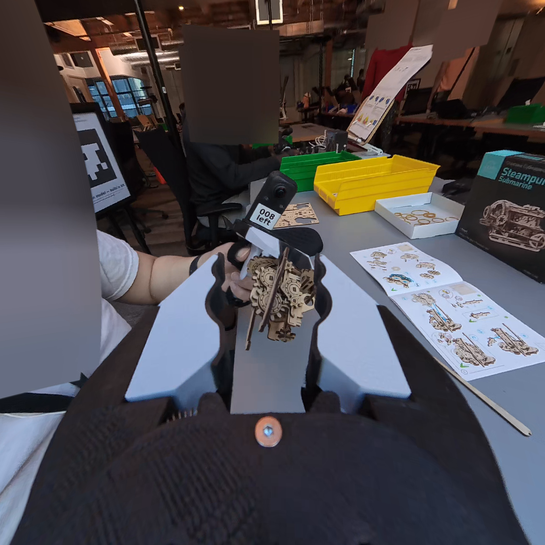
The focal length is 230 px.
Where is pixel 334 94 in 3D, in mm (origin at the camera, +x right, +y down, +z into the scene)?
(1348, -3882, 4991)

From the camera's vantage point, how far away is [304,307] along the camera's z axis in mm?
198

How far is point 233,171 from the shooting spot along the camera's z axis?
1.08 m

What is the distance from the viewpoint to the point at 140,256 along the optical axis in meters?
0.44

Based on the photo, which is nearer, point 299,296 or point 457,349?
point 299,296

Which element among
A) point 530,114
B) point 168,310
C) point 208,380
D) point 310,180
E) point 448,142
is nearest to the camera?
point 208,380

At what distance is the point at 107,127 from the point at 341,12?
6962mm

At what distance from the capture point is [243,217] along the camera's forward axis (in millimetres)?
1270

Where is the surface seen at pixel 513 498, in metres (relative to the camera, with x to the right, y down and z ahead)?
(0.200, 0.188, 0.190)

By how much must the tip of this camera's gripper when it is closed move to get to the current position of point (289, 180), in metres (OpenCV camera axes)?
(0.026, -0.114, 0.165)

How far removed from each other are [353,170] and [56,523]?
90.6 cm

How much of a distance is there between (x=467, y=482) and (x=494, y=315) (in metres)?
0.41

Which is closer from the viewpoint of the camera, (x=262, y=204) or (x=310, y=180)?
(x=262, y=204)

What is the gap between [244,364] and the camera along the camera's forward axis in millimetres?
316

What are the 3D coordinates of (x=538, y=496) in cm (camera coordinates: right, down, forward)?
(22.1, 18.6, 19.0)

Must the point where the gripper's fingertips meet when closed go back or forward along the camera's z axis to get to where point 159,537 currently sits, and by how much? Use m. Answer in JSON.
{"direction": "back", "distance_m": 0.116}

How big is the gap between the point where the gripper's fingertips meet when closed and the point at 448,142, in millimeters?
3082

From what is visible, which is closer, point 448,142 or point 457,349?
point 457,349

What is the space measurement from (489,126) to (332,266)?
2.53 metres

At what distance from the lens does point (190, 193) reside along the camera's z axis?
53.06 inches

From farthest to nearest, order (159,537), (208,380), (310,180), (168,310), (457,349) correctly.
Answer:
(310,180) > (457,349) > (168,310) > (208,380) > (159,537)

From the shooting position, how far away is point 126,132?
2245 mm

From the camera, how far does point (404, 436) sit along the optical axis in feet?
0.17

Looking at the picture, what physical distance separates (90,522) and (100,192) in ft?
3.12

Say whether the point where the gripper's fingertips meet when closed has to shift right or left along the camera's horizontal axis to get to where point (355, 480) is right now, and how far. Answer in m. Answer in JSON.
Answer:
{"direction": "right", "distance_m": 0.017}

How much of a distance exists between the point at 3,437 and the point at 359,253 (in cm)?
54.7

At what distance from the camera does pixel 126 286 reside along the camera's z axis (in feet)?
1.32
